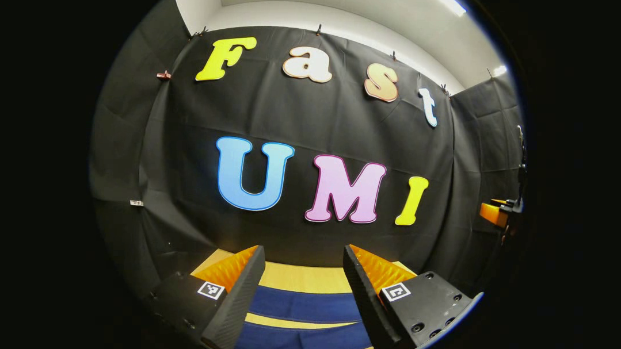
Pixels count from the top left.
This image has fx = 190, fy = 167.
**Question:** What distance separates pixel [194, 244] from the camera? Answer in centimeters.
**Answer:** Approximately 74.7 centimeters

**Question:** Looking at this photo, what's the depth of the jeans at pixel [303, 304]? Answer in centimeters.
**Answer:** Approximately 51.5 centimeters

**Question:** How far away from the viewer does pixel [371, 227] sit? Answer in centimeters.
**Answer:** Approximately 79.6 centimeters

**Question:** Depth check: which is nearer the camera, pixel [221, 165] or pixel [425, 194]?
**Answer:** Pixel [221, 165]

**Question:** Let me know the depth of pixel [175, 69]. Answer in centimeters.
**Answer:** Approximately 70.0 centimeters

